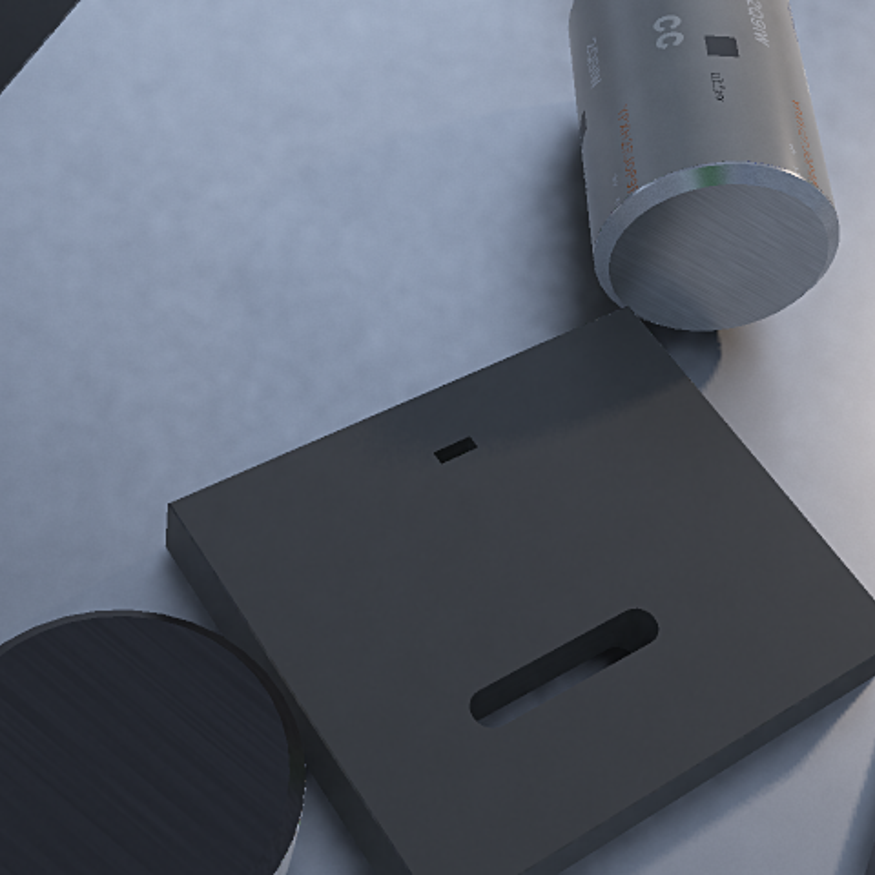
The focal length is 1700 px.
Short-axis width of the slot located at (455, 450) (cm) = 0.4
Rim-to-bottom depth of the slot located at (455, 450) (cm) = 0.8
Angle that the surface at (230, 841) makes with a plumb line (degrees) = 90
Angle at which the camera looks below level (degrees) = 53
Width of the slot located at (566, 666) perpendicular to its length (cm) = 1.1
